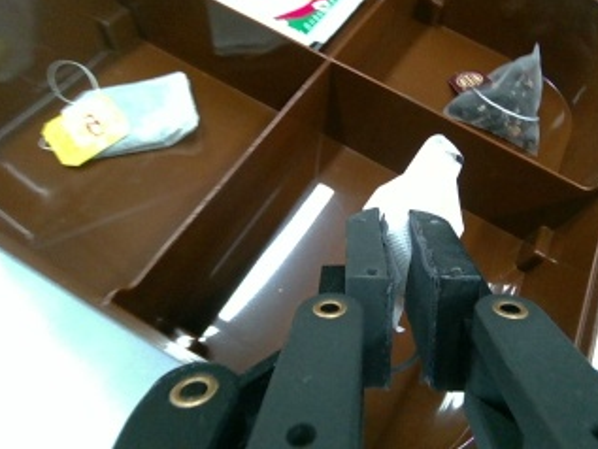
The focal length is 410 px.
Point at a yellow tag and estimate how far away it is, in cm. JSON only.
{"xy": [89, 125], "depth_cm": 18.6}
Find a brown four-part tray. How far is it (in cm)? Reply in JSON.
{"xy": [146, 227], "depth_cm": 17.8}
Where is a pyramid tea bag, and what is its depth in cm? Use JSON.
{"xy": [495, 106], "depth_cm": 21.5}
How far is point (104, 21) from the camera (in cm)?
20.4
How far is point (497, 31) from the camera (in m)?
0.252
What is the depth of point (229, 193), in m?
0.146
